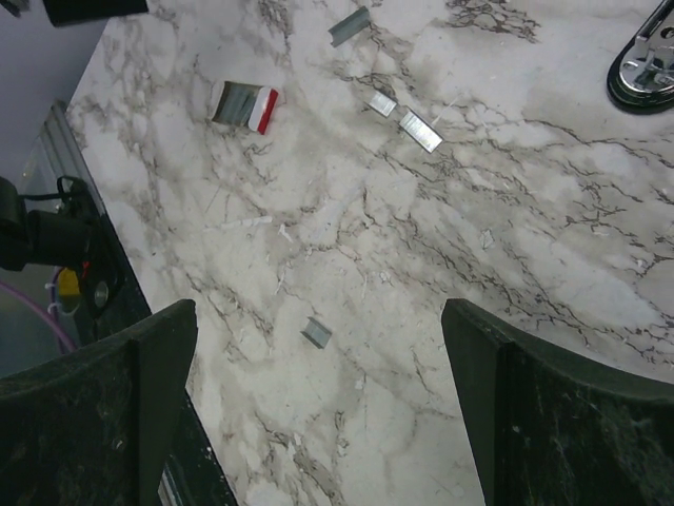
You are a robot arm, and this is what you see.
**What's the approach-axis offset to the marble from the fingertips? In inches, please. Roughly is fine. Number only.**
3

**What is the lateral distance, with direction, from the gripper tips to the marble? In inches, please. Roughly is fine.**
right: 5

